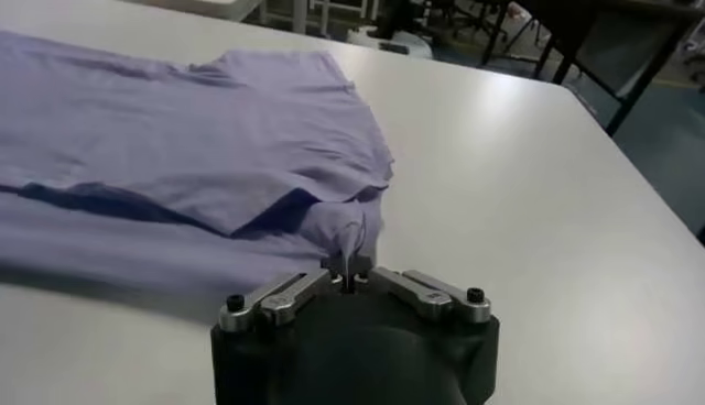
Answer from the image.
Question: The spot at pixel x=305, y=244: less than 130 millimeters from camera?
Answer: No

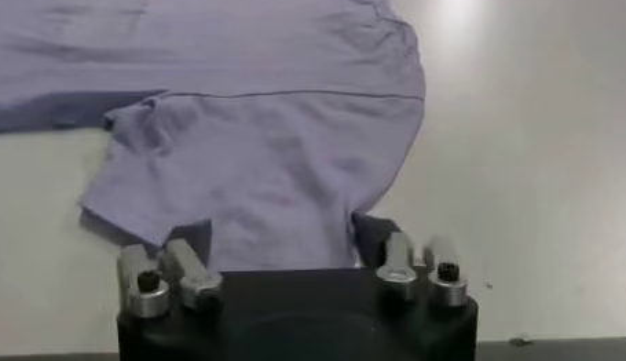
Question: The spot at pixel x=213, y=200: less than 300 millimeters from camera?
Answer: Yes

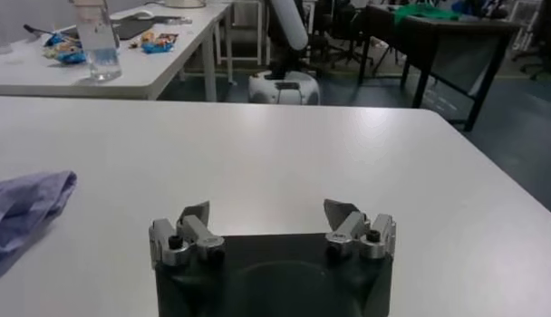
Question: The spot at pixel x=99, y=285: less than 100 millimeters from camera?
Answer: No

